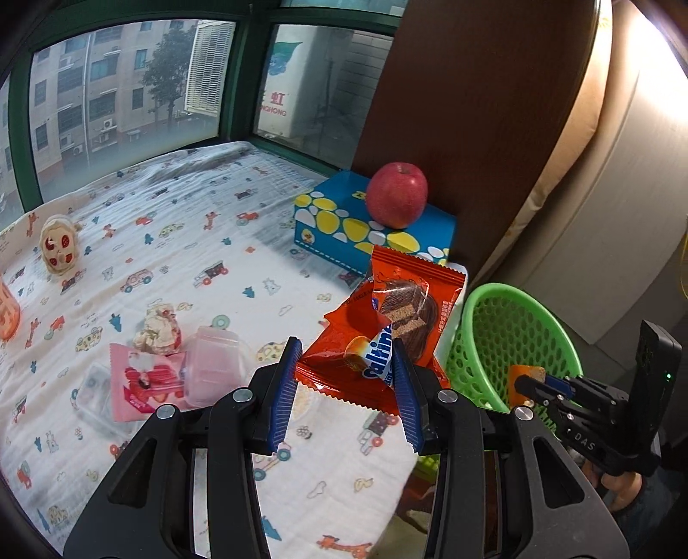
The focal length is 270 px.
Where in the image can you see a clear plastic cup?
[213, 366]

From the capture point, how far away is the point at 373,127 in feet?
1.36

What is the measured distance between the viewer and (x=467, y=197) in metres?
0.40

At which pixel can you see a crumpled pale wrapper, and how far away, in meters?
(157, 331), 0.208 meters

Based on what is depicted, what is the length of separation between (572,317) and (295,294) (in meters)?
0.79

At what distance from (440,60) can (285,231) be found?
0.39 meters

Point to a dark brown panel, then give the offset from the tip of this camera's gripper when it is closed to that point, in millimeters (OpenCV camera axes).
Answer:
(473, 108), offset (198, -299, 185)

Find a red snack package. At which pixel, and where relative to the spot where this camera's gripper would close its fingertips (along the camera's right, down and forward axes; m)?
(381,357), offset (0.015, -0.001, -0.020)

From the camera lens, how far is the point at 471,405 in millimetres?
70

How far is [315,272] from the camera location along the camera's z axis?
385 millimetres

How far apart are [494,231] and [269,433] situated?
0.46 meters

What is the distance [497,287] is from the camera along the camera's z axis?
0.38 m

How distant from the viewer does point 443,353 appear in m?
0.32

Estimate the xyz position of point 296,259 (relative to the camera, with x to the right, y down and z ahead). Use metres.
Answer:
(-0.074, -0.027, 0.395)

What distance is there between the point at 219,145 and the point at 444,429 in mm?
785

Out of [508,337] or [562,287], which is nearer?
[508,337]

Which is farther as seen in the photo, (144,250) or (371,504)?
(144,250)

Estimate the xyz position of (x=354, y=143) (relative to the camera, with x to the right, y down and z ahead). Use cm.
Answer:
(3.8, -61.2, 109.8)

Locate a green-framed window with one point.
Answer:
[129,86]

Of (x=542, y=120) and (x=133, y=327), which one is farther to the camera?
(x=542, y=120)

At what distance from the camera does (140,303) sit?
10.54 inches

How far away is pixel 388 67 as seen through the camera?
0.34m

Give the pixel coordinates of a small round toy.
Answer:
(58, 250)
